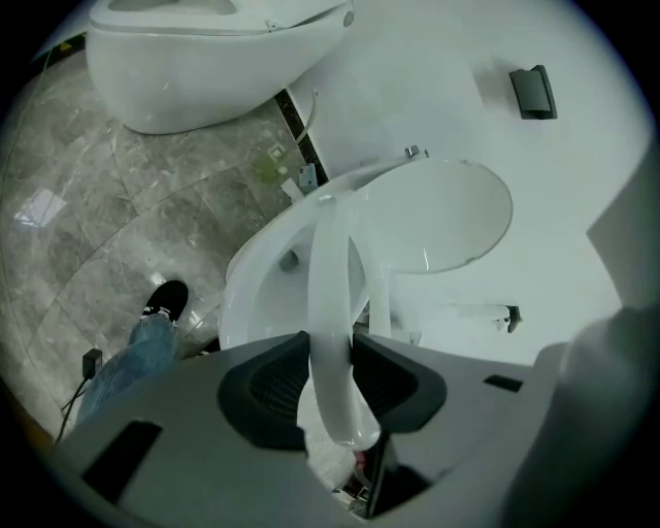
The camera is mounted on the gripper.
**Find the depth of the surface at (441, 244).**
About 16.1 inches

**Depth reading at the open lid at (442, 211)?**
About 14.2 inches

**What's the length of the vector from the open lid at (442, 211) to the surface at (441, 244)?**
About 4.1 inches

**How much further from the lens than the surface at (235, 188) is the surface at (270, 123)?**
About 3.2 inches

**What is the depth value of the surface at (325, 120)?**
About 23.4 inches

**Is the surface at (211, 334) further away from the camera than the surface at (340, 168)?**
Nope

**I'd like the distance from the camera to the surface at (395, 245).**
About 18.6 inches

